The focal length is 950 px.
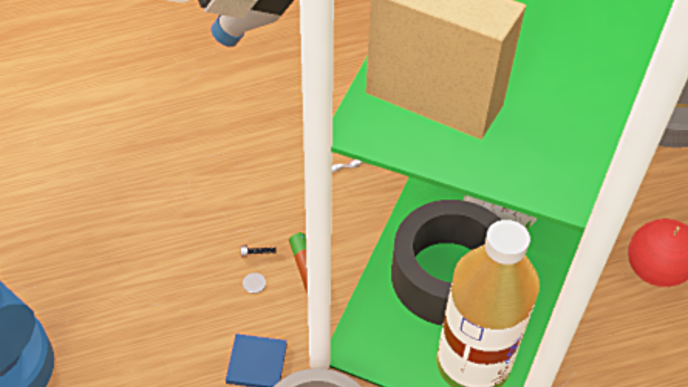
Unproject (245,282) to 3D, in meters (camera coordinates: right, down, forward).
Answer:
(-0.095, 0.086, 0.907)

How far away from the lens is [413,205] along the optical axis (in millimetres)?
963

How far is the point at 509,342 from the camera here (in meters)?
0.768

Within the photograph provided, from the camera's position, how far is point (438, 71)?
0.594m

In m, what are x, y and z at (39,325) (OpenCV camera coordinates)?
(-0.275, 0.119, 0.838)

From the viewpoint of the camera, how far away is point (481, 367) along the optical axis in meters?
0.795

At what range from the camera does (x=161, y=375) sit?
2.778 feet

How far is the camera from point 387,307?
0.890m

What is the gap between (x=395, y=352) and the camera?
2.825 feet

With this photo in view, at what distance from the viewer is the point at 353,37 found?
111.6 centimetres

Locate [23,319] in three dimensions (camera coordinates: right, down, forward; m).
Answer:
(-0.264, 0.104, 0.764)

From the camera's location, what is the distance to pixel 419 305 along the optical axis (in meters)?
0.868
